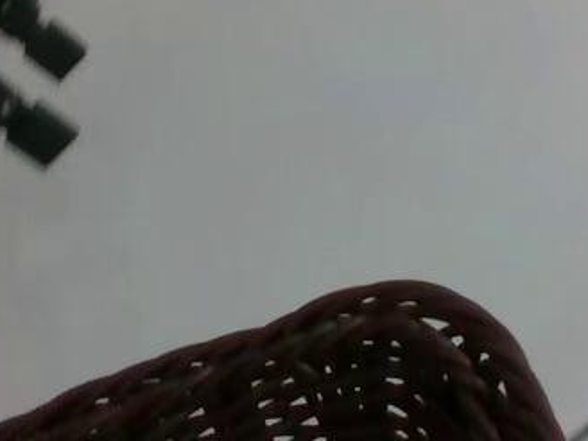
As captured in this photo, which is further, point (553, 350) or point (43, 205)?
point (43, 205)

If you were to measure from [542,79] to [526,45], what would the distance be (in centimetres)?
1.8

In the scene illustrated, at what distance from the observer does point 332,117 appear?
0.50 meters

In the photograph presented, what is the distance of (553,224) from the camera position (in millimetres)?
421

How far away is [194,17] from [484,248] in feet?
0.74

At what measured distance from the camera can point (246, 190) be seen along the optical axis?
524 millimetres

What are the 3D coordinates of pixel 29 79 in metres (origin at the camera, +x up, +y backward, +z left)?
(0.081, -0.640, 0.153)

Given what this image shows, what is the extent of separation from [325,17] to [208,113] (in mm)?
80

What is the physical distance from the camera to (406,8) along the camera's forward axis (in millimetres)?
491

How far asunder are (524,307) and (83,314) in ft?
0.87

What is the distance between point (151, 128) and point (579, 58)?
23.8 cm

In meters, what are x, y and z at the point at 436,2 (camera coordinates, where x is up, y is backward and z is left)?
(0.097, -0.482, -0.063)

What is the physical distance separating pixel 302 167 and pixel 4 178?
0.23 metres

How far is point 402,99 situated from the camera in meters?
0.48

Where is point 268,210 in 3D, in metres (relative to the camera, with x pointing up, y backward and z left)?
(0.005, -0.512, 0.012)

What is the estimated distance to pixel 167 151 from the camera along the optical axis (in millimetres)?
565

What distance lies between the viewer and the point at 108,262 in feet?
1.91

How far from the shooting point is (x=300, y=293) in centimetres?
48.8

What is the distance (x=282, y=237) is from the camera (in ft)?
1.65
